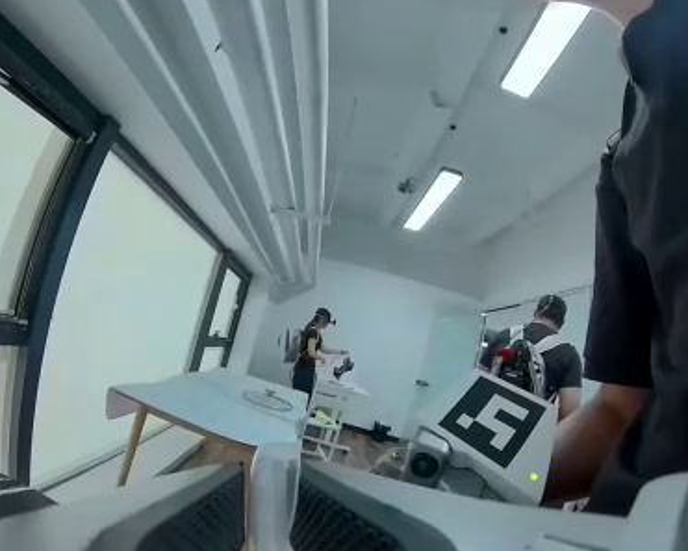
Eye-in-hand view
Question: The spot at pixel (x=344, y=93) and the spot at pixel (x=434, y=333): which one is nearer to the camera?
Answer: the spot at pixel (x=344, y=93)

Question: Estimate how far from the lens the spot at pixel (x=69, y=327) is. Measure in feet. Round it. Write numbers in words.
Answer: three feet

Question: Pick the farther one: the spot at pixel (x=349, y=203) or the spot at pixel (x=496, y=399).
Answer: the spot at pixel (x=349, y=203)

